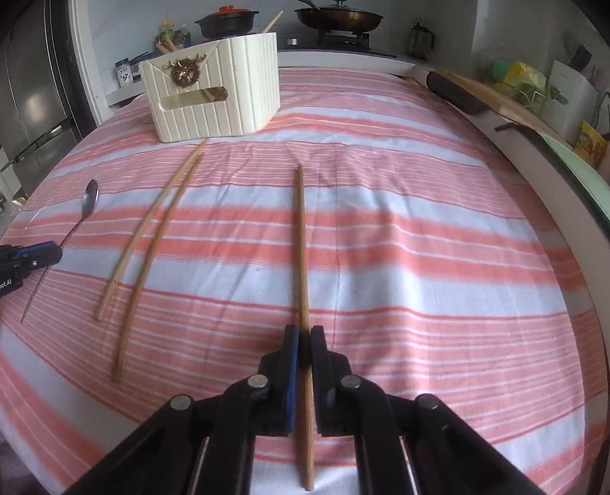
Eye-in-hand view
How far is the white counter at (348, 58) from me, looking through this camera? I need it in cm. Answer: 54.2 centimeters.
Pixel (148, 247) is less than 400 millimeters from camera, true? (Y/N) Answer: Y.
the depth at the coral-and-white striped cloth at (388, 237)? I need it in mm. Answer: 163 millimeters.
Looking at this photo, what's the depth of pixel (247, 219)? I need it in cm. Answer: 17.8 centimeters.
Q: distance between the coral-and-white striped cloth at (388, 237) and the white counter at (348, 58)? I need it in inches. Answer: 25.6 inches.
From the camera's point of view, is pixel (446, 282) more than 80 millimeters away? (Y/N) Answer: Y.
